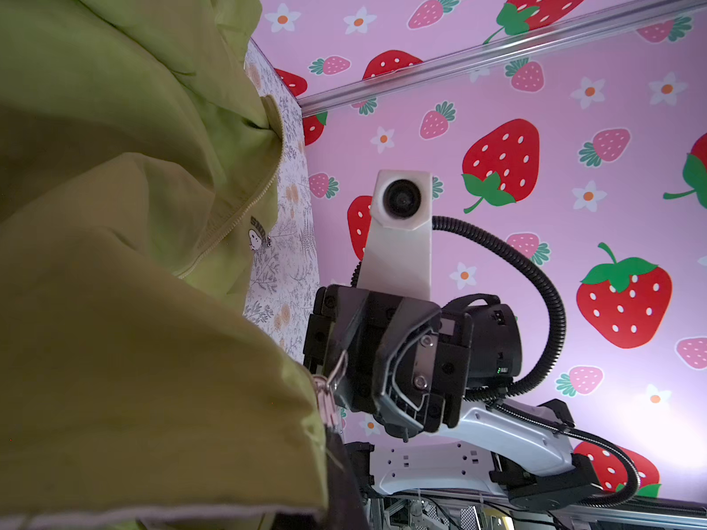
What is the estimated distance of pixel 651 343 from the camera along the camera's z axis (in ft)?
2.387

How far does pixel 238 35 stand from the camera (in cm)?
41.6

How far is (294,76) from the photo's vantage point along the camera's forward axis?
0.714 m

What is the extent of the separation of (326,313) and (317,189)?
2.302ft

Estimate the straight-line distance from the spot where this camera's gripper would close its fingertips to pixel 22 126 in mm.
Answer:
191

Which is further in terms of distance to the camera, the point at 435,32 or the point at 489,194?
the point at 489,194

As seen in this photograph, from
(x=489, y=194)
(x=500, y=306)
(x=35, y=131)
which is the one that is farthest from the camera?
(x=489, y=194)

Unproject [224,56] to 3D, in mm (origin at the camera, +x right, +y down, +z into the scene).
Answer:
(-116, -173, 260)

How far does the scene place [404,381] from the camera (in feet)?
0.532

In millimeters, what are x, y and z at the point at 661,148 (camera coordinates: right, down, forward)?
(639, -227, 713)

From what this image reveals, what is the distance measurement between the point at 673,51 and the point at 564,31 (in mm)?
208

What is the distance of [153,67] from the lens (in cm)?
17.0

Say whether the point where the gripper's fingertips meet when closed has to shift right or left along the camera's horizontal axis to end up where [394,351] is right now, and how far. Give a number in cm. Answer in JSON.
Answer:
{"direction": "right", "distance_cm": 2.9}

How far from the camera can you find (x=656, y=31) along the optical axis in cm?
71.2

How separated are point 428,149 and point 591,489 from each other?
2.237 ft

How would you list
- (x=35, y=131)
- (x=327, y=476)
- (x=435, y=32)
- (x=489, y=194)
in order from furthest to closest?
(x=489, y=194) → (x=435, y=32) → (x=35, y=131) → (x=327, y=476)

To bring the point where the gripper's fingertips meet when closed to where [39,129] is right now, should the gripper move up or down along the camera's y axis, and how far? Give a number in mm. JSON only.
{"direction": "up", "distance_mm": 118}

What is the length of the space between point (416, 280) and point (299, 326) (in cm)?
46.3

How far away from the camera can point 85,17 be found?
0.142m

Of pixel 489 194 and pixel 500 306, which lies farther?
pixel 489 194

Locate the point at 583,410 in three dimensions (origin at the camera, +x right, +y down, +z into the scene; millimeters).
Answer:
(546, 328, 762)

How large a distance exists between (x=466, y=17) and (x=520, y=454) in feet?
2.401

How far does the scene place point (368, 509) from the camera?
6.3 centimetres

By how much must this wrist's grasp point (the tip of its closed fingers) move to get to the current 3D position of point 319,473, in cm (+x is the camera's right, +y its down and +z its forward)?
(0.4, -1.3, -2.9)

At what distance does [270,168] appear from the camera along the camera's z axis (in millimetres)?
344

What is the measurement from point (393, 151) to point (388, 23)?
0.259 metres

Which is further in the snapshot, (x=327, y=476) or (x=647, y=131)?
(x=647, y=131)
